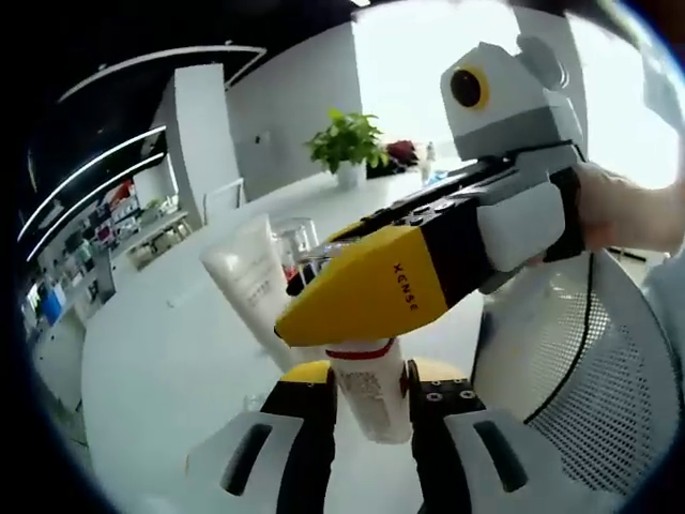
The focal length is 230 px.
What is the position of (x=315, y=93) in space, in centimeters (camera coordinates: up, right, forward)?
(189.2, -56.3, 196.6)

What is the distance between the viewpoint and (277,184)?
9.100 ft

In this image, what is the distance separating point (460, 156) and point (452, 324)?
215 millimetres

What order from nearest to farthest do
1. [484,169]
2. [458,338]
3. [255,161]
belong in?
[484,169] → [458,338] → [255,161]

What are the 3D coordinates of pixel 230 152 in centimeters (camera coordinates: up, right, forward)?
(135.5, -165.1, 217.2)

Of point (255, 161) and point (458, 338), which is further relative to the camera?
point (255, 161)

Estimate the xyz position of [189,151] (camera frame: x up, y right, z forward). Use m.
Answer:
(1.219, -1.914, 1.684)

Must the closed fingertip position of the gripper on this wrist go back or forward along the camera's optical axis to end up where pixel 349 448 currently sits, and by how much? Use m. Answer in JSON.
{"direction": "forward", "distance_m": 0.036}

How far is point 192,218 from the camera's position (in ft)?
7.097

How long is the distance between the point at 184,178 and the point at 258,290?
2763 millimetres

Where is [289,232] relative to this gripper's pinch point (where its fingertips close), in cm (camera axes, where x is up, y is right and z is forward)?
(7.6, -6.0, 5.4)

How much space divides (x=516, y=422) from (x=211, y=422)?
30.1cm

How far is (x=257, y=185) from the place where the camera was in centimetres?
286.7

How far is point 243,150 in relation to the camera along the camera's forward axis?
2588mm

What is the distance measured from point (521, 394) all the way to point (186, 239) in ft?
3.983

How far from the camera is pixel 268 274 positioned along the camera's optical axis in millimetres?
156

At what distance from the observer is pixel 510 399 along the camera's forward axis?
166mm

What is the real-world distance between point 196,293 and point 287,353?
15.98 inches

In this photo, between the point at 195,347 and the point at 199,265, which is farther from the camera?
the point at 199,265

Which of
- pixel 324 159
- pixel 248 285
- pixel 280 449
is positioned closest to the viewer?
pixel 280 449

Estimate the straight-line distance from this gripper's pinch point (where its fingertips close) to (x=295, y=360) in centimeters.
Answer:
8.9

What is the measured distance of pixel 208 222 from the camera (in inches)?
38.59

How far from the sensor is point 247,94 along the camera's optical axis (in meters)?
2.142

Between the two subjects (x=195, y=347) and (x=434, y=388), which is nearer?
(x=434, y=388)

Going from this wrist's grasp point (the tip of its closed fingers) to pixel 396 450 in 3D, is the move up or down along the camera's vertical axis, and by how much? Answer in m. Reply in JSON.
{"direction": "down", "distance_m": 0.119}

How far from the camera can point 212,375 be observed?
0.773ft

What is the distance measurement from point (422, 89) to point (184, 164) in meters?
2.567
